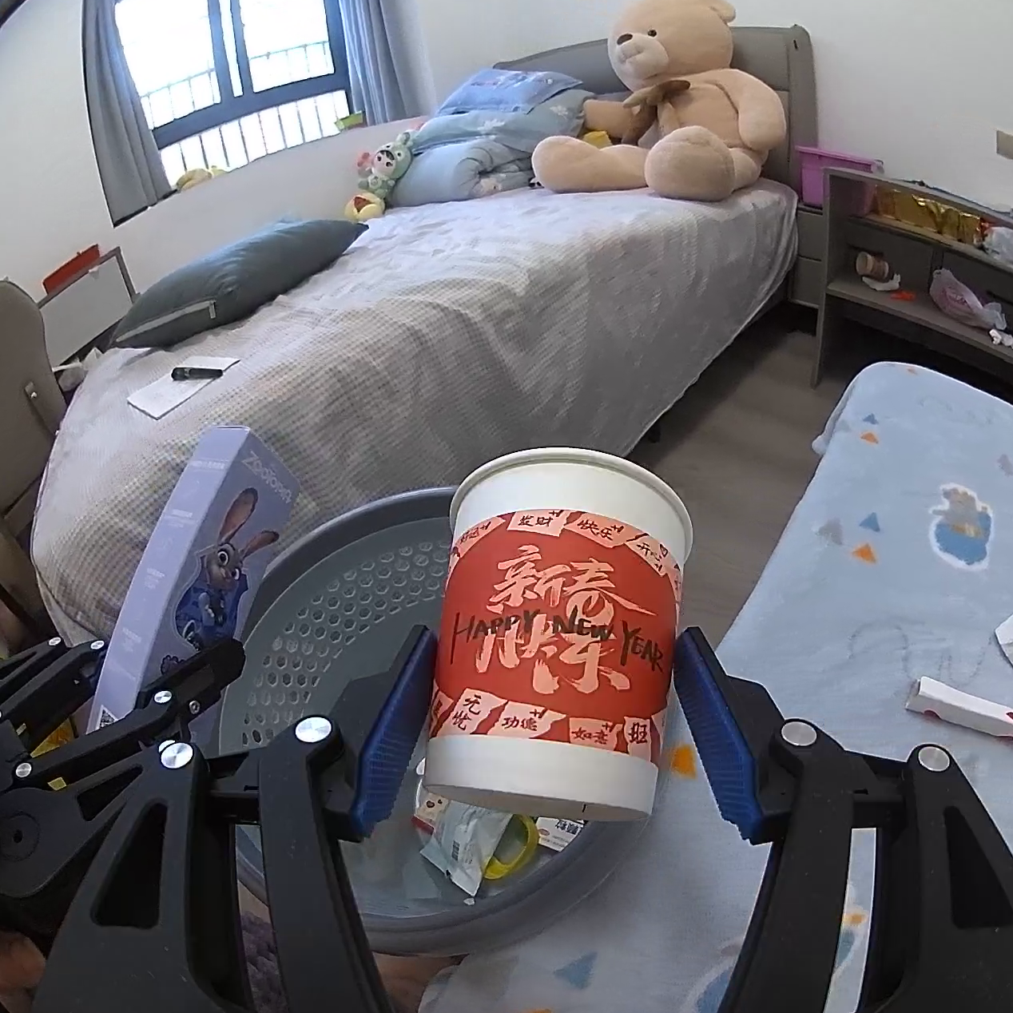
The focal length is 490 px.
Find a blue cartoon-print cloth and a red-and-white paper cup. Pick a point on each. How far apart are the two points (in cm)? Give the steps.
Blue cartoon-print cloth: at (944, 515), depth ≈ 26.5 cm
Red-and-white paper cup: at (571, 544), depth ≈ 10.7 cm
Offset across the image ≈ 26.8 cm
Depth offset = 26.5 - 10.7 = 15.8 cm
Distance = √(offset across the image² + depth offset²) = √(26.8² + 15.8²) = 31.1 cm
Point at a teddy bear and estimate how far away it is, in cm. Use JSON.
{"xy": [713, 137], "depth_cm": 78.0}
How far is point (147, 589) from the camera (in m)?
0.13
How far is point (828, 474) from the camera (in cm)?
31.0
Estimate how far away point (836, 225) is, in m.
0.94
